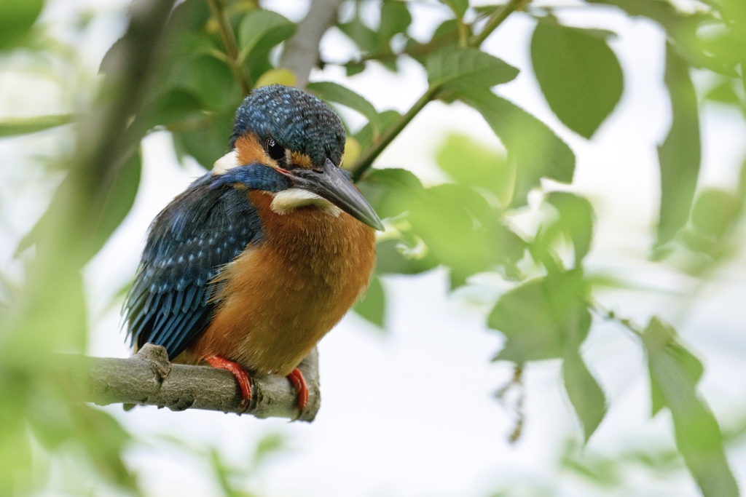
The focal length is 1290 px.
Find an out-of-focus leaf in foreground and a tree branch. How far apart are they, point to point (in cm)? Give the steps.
Out-of-focus leaf in foreground: pixel (679, 149), depth ≈ 42.2 cm
Tree branch: pixel (194, 386), depth ≈ 43.5 cm
Gap across the image ≈ 17.9 cm
Depth gap = 43.5 - 42.2 = 1.3 cm
Distance = √(gap across the image² + depth gap²) = √(17.9² + 1.3²) = 17.9 cm
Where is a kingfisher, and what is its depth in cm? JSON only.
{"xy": [258, 248], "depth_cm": 51.2}
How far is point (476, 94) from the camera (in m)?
0.428
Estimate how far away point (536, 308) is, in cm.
32.9
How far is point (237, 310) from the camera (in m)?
0.511
